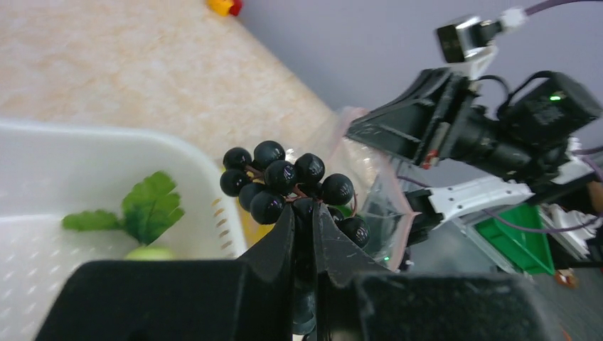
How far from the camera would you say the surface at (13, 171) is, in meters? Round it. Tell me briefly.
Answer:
The distance from the camera to the surface at (13, 171) is 0.28 m.
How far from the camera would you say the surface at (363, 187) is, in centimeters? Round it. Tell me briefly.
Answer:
Seen from the camera, the surface at (363, 187) lies at a depth of 35 cm.
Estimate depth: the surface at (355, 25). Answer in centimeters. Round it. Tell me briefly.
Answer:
The surface at (355, 25) has a depth from the camera of 72 cm.
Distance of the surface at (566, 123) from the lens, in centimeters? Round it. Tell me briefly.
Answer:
The surface at (566, 123) lies at roughly 28 cm from the camera.
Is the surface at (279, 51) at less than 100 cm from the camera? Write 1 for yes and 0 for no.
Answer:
1
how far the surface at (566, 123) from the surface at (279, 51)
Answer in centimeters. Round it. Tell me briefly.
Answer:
Straight-line distance, the surface at (566, 123) to the surface at (279, 51): 67 cm.
